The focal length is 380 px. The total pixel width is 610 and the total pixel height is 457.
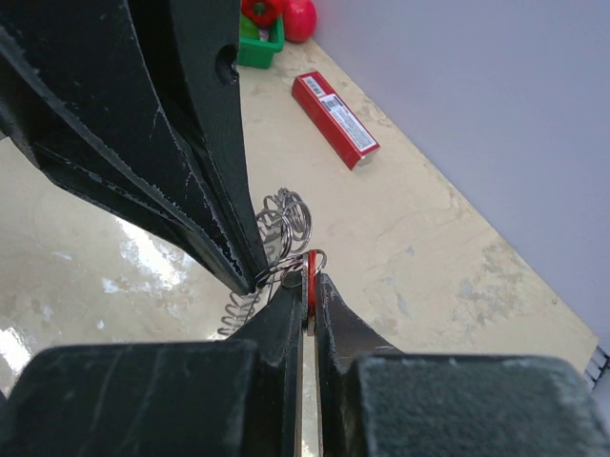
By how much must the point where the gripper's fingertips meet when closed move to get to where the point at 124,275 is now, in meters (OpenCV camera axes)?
(-0.237, 0.035, 0.322)

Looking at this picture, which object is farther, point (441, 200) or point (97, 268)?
point (441, 200)

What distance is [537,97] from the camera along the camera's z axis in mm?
527

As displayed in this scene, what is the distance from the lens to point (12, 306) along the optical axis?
424 mm

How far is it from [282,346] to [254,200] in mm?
505

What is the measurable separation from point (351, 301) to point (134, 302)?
0.290 m

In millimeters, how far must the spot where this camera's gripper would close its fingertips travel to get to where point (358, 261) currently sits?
435

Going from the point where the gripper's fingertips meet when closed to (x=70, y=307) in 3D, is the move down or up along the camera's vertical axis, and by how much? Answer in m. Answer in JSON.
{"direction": "down", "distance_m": 0.068}

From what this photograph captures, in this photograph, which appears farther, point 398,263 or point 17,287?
point 398,263

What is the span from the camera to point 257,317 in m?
0.095

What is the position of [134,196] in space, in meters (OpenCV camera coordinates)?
(-0.054, -0.012, 0.114)

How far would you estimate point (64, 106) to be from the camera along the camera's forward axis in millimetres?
65

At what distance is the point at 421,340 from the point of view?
553mm

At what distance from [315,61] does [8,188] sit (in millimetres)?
550

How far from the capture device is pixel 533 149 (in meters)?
0.568

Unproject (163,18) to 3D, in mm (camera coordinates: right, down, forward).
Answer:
(-29, -41, 71)

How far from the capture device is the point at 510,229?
669mm

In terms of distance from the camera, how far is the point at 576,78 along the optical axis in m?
0.484

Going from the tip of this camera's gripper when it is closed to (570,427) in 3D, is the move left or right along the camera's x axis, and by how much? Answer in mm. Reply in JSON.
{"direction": "right", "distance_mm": 22}

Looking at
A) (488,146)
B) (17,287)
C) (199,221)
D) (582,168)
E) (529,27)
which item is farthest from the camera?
(488,146)

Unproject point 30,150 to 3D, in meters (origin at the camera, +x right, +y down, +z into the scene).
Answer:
(-0.080, -0.024, 0.106)

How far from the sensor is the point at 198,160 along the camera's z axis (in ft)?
0.327

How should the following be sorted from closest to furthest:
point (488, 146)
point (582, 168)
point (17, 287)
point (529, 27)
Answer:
1. point (17, 287)
2. point (529, 27)
3. point (582, 168)
4. point (488, 146)

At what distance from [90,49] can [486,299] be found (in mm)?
658

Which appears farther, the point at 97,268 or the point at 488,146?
the point at 488,146

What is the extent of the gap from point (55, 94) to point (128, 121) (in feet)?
0.049
